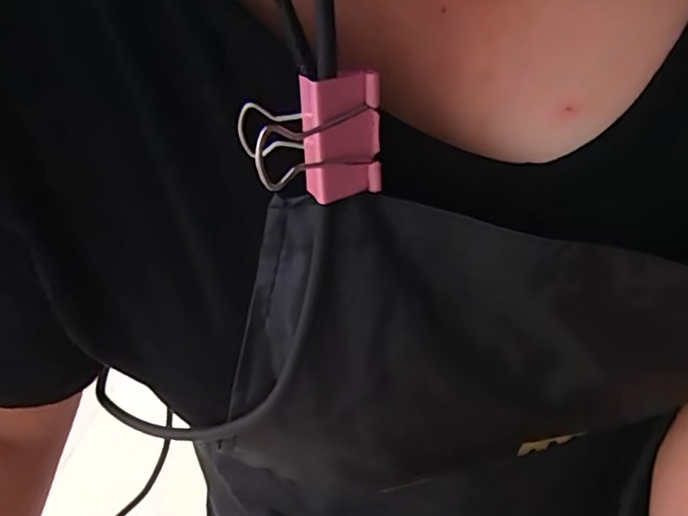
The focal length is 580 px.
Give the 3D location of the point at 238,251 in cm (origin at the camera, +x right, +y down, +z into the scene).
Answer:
(-3.3, -0.2, 18.5)

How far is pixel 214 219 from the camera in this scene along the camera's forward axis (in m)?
0.183

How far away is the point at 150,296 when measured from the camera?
19.5cm

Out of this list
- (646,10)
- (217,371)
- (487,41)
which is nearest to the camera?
(646,10)

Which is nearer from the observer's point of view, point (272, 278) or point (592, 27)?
point (592, 27)

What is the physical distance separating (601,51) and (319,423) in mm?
149

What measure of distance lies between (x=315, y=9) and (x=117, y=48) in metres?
0.059

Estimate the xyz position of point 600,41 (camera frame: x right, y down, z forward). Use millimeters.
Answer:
(68, -57, 154)

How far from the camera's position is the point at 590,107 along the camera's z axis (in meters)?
0.157

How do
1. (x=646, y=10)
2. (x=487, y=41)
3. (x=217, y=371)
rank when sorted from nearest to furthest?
(x=646, y=10) → (x=487, y=41) → (x=217, y=371)

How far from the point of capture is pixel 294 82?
157 mm

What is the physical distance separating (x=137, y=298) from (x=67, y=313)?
0.079ft

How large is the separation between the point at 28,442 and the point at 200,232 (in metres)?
0.240

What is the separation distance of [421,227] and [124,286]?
9.9 cm

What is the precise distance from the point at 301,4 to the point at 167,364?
12.8 cm

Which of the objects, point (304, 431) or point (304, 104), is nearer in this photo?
point (304, 104)

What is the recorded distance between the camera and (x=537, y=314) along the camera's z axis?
0.185m

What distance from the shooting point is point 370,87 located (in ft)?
0.500

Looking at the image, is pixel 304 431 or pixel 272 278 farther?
pixel 304 431

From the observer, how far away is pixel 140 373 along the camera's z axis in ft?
0.684

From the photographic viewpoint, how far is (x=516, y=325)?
19.0 cm

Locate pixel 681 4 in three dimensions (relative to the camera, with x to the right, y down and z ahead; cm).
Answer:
(8.3, -6.3, 14.5)

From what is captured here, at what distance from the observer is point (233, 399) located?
0.203m
